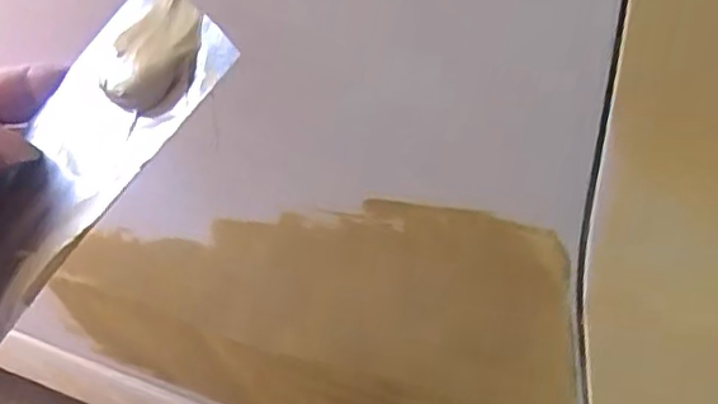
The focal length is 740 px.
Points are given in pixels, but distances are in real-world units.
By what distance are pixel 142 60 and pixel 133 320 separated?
0.782 ft

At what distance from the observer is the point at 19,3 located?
1.408 feet

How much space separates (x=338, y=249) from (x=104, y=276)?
0.509 feet

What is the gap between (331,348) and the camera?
0.357 metres

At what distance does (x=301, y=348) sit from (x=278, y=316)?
0.064 ft

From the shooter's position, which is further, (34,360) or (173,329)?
(34,360)

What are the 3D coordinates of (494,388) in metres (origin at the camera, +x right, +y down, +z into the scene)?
(0.058, 0.080, 0.326)

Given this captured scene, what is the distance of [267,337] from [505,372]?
12.0 cm

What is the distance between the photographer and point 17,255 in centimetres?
22.1

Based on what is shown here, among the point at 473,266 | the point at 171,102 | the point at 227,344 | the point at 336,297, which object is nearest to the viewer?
the point at 171,102

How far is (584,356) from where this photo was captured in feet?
0.989

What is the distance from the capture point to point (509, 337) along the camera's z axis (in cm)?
31.8

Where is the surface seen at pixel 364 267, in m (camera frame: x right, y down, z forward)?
(0.002, 0.030, 0.336)

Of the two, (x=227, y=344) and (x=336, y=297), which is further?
(x=227, y=344)

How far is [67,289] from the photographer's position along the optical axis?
1.428ft

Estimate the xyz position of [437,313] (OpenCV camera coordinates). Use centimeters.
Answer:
(3.4, 4.9, 32.8)

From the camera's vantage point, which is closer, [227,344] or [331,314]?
[331,314]

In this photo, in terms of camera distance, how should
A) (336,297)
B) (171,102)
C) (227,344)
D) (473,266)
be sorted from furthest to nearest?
(227,344) → (336,297) → (473,266) → (171,102)

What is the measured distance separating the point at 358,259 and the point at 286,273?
0.132 feet

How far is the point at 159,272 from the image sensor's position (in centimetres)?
39.0

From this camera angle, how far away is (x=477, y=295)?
1.042 ft

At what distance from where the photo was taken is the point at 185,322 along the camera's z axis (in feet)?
1.303

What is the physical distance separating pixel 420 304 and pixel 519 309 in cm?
4.2
